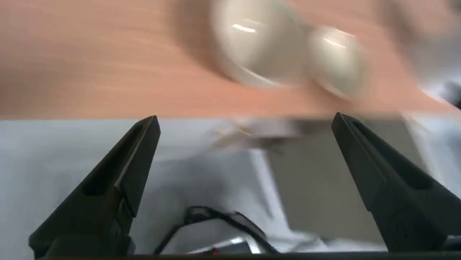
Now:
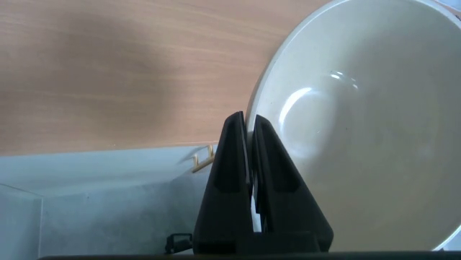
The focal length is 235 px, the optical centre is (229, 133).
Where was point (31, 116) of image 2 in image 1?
[91, 85]
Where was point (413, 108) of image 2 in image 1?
out of view
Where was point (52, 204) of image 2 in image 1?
[77, 178]
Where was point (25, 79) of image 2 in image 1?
[84, 51]
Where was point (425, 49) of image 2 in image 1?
out of view
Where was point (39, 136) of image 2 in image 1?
[99, 103]
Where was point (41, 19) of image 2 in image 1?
out of view
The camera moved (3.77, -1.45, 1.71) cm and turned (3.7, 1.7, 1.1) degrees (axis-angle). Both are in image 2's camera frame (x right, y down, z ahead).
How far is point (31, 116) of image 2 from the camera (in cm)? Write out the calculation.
In image 1: (91, 85)
Lens distortion: small
Corrected for the turn = (91, 85) rotated by (-3.7, -1.7, -1.1) degrees = (82, 103)
Shift in x = 82 − 31 = 51 px
Pixels from centre = 82 − 229 = -147 px
Depth = (focal length × move right − pixels from centre × move ahead) ÷ shift = (235 × 3.77 − (-147) × 1.71) ÷ 51 = (885.95 − (-251.37)) ÷ 51 = 1137.32 ÷ 51 = 22.3 cm
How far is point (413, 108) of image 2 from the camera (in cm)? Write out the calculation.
In image 1: out of view, so can't triangulate
Depth ≈ 15.1 cm
